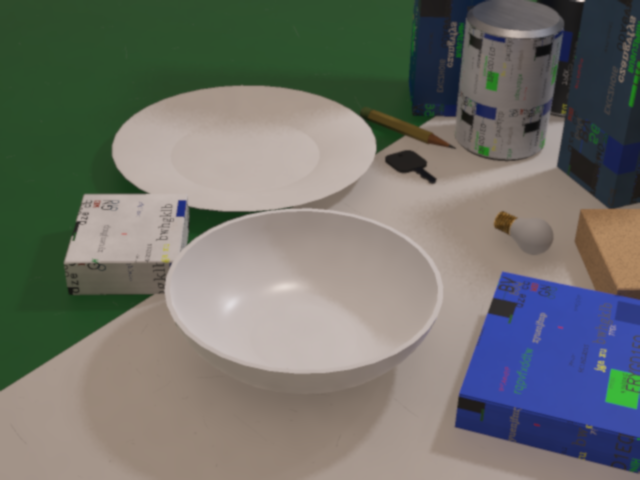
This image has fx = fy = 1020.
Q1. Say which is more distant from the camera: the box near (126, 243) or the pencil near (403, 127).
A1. The pencil.

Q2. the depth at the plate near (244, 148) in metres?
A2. 0.815 meters.

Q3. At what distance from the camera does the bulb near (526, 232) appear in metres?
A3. 0.690 meters.

